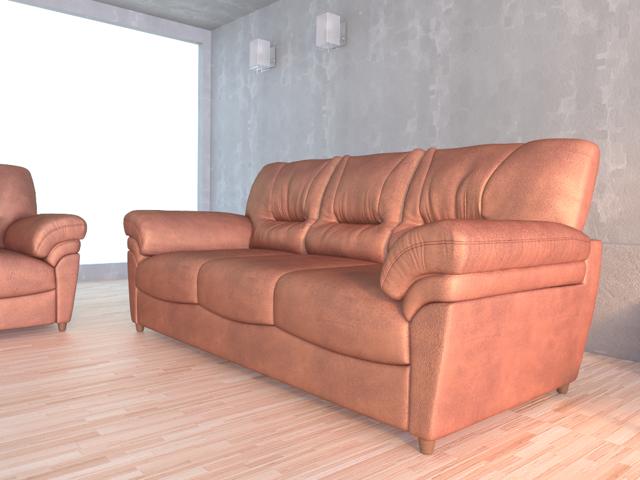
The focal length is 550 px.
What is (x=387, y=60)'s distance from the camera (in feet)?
12.7

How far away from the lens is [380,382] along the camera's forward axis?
1622mm

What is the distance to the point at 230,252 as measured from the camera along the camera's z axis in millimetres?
2701

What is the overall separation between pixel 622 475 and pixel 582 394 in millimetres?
675

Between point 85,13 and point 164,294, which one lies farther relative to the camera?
point 85,13

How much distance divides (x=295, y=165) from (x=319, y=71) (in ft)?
4.98

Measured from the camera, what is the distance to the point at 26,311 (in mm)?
2807

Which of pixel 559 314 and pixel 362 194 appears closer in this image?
pixel 559 314

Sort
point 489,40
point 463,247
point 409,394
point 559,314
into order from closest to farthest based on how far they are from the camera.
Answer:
1. point 463,247
2. point 409,394
3. point 559,314
4. point 489,40

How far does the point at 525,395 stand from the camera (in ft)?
5.95

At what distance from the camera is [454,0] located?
345 centimetres

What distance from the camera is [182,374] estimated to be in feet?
7.32

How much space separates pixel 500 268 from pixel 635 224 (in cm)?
157

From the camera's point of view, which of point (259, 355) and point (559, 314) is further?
point (259, 355)

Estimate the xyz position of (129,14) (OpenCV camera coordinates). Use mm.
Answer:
(-1750, -2071, 5080)

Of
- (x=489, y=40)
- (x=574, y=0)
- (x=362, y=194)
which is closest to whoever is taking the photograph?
(x=362, y=194)

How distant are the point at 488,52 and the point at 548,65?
40cm

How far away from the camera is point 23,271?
2.77 meters

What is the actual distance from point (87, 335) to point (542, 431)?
7.31ft

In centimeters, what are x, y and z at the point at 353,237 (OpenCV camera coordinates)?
(15, -1, 253)

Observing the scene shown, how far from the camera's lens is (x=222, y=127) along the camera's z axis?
217 inches

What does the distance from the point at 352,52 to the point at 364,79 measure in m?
0.25

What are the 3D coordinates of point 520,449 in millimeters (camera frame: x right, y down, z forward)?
(572, 599, 1582)
